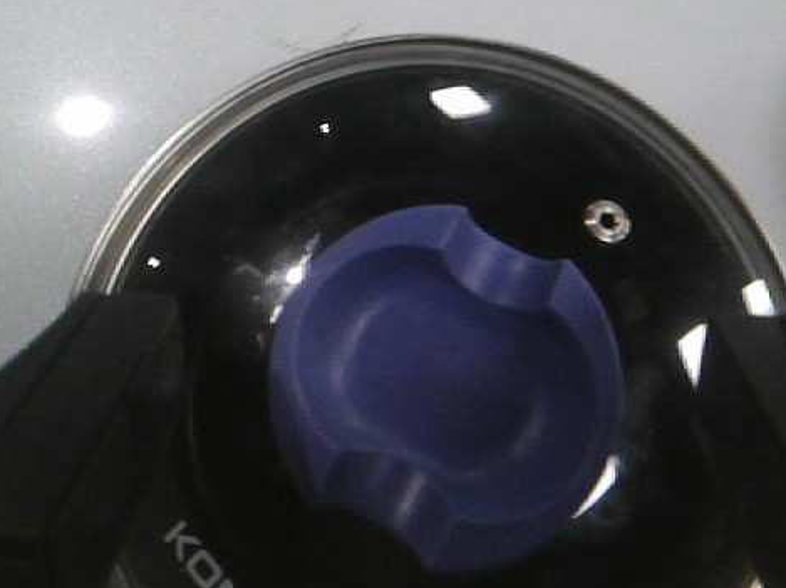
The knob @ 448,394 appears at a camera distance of 5.5 inches.
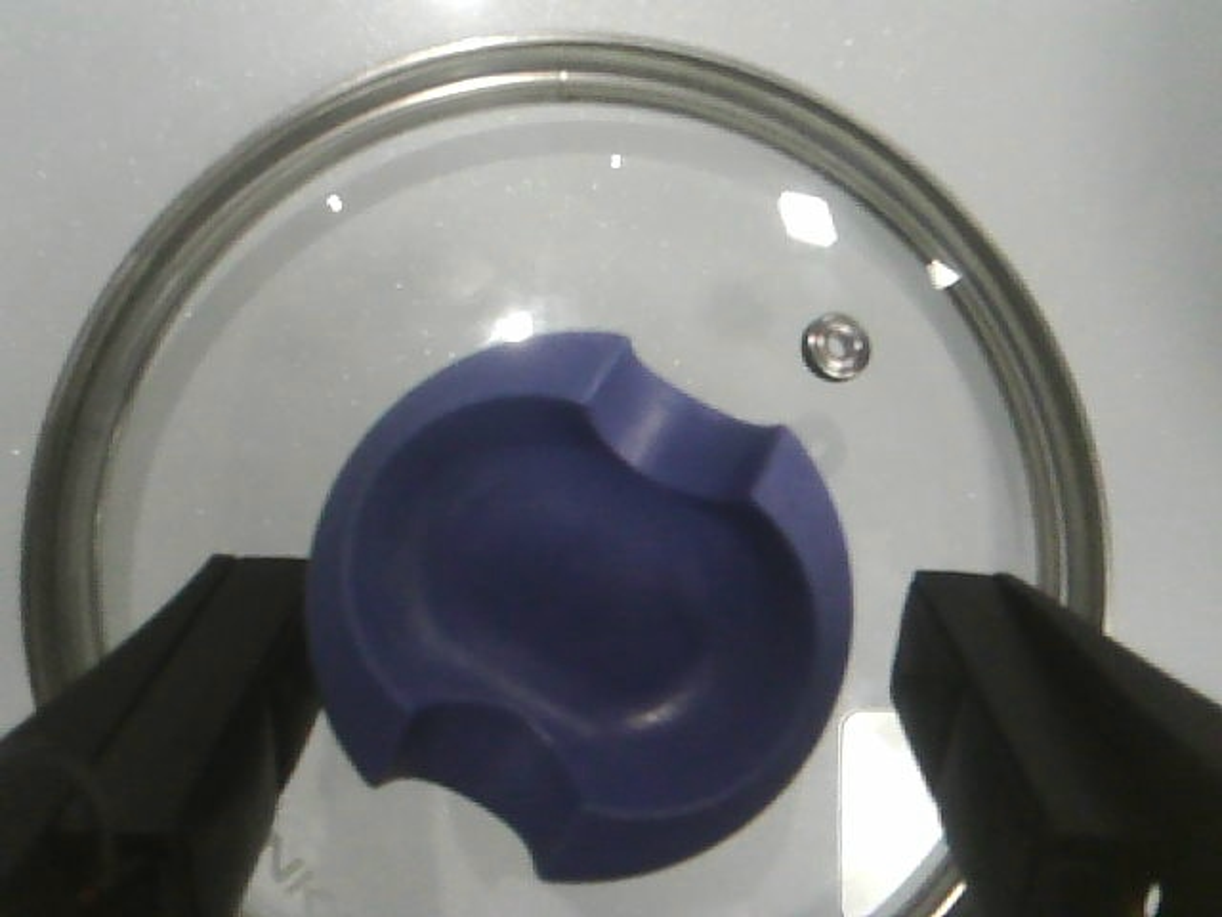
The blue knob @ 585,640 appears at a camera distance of 4.1 inches.
